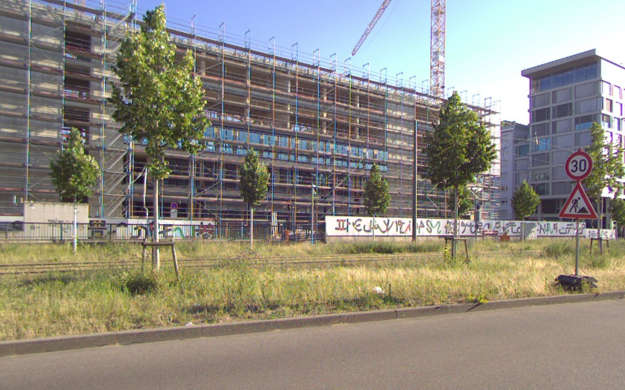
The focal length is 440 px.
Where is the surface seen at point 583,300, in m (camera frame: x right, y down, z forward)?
(5.25, 1.97, 8.76)

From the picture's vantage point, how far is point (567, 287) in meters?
9.21

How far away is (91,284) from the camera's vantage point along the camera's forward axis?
8.14m

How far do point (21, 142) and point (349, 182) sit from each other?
119ft

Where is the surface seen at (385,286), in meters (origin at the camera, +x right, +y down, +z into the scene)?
(1.36, 1.65, 8.29)

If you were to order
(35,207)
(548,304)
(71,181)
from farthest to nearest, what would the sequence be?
1. (35,207)
2. (71,181)
3. (548,304)

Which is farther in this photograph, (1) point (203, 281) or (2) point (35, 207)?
(2) point (35, 207)

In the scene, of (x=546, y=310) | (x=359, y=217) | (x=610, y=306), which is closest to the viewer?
(x=546, y=310)

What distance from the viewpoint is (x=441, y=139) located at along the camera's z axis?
14.7m

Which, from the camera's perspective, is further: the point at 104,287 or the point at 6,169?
the point at 6,169

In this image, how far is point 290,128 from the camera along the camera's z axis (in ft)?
170

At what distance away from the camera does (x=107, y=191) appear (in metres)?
39.9

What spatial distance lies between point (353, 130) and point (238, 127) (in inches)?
651

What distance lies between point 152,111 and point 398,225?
46916mm

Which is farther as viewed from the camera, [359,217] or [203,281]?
[359,217]

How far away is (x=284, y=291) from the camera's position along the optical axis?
818 centimetres

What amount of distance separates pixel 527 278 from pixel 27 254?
58.0 feet

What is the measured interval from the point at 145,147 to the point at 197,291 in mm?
3105

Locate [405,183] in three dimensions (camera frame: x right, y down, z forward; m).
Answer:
(13.30, -1.51, 64.83)

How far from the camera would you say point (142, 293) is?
28.0 feet

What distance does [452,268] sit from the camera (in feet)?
38.7

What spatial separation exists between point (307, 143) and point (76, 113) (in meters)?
25.6

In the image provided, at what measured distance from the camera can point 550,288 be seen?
360 inches
